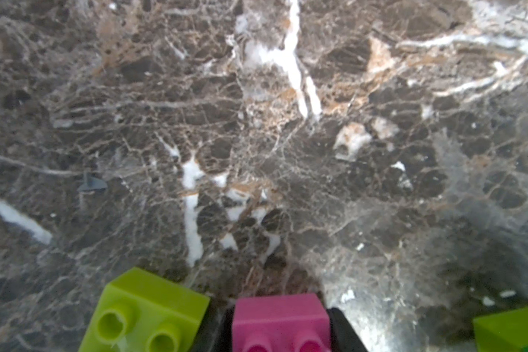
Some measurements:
**Question:** To bring the loose lime brick at [135, 340] to the middle of the view, should the viewport pan left or right?
**Answer:** left

**Question:** If the picture were mirrored horizontally, on which side of the loose lime brick at [135, 340] would the pink brick at [281, 347] show up, right or left?
**Answer:** left

